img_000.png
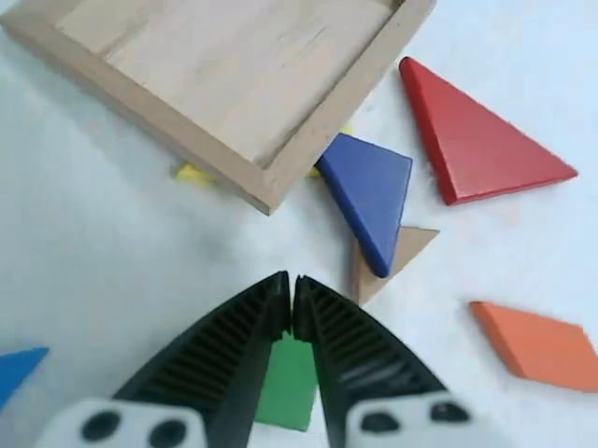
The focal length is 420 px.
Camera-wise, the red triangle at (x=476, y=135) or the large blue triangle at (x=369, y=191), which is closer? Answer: the large blue triangle
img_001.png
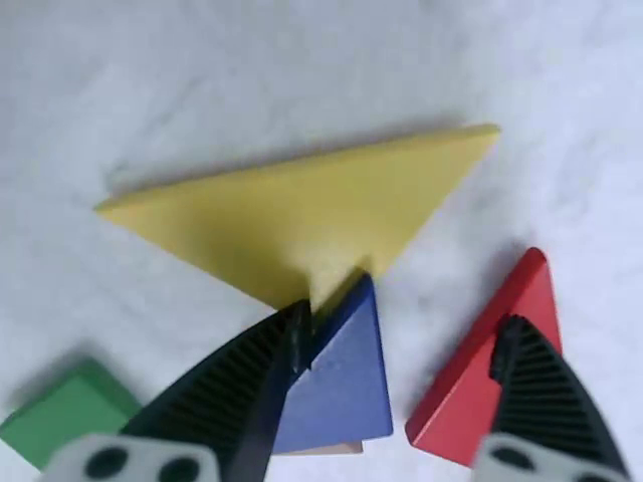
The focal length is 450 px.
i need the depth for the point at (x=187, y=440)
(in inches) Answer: 3.1 inches
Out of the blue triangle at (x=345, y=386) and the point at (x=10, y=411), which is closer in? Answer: the blue triangle at (x=345, y=386)
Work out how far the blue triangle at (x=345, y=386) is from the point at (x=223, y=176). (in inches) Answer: 2.4 inches
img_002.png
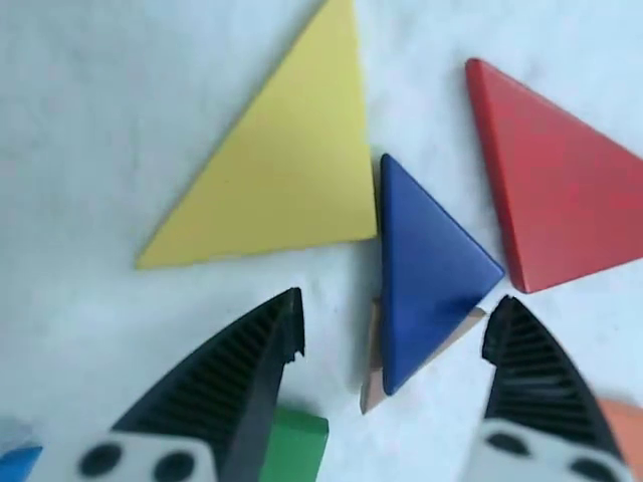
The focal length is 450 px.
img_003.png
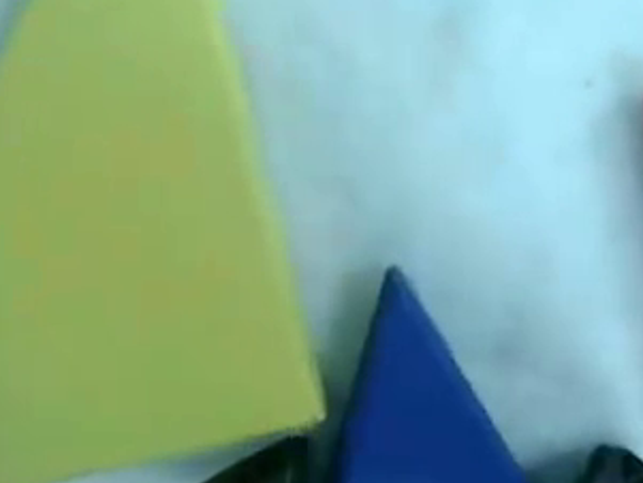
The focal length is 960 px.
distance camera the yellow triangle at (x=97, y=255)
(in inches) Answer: 4.3 inches
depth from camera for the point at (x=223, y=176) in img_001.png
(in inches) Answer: 4.1 inches
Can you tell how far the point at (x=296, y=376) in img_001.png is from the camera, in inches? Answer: 4.5 inches
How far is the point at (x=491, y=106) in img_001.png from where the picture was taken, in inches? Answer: 4.1 inches
